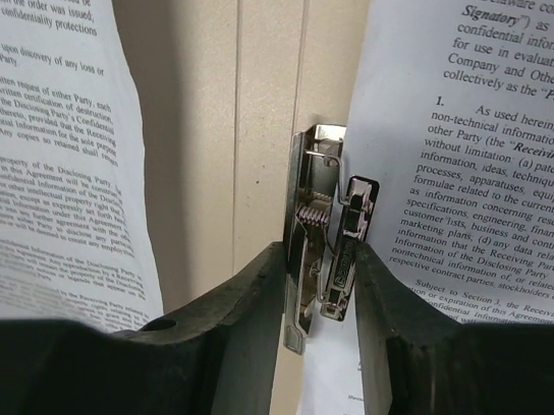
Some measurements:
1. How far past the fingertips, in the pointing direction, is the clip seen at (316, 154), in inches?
0.6 inches
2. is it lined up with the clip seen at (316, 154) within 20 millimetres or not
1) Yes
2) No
2
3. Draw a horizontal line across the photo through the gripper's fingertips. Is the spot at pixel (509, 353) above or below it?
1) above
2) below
2
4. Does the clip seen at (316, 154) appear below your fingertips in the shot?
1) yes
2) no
2
